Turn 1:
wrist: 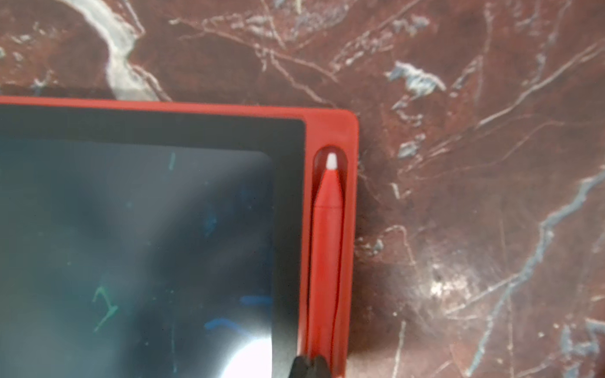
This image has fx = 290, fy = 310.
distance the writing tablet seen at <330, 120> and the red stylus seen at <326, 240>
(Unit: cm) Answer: roughly 3.3cm
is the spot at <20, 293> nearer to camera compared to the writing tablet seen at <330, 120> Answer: no
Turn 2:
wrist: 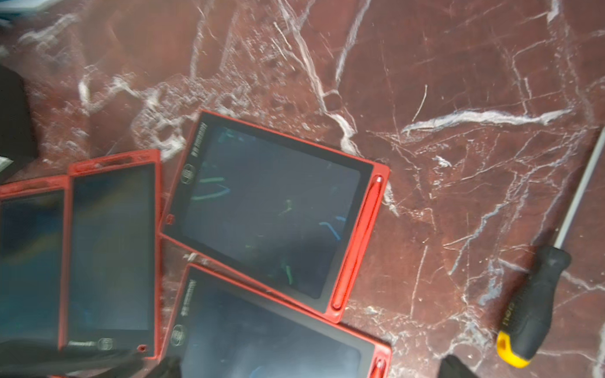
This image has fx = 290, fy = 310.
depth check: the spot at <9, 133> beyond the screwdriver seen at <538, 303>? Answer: yes
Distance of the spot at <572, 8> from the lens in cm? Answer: roughly 24.8cm
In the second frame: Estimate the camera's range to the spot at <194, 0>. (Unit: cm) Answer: roughly 37.6cm
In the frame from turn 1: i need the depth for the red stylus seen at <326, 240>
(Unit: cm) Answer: roughly 8.6cm
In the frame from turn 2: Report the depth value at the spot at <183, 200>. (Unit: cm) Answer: roughly 33.5cm
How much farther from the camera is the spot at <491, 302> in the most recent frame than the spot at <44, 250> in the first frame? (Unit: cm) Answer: 13.1cm
